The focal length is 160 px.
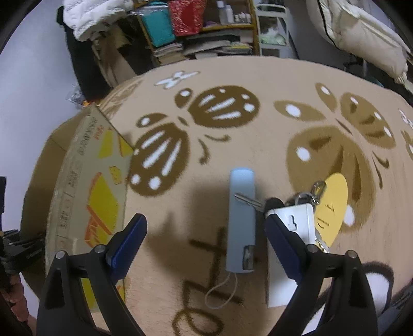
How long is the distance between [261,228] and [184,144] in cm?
15.0

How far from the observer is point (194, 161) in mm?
209

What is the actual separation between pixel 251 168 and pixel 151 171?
133 millimetres

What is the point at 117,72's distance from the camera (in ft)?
2.582

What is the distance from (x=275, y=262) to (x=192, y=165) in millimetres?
150

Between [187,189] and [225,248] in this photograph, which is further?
[187,189]

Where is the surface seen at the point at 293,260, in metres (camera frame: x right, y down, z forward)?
(0.045, 0.046, 0.064)

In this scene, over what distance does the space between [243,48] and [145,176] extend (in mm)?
1034

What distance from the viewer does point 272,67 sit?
0.295 m

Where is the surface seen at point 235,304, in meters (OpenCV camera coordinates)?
(0.029, 0.136, 0.118)

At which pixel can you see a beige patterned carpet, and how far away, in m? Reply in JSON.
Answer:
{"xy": [232, 108], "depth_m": 0.239}

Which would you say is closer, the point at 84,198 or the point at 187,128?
the point at 84,198

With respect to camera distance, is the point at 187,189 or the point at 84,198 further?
the point at 187,189

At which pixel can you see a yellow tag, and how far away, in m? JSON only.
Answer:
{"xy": [331, 207], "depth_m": 0.139}

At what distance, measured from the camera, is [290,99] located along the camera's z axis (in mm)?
229

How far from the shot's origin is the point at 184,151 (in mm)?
218

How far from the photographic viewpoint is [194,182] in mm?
195

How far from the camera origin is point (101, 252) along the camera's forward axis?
0.061 meters

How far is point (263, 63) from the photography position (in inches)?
12.28
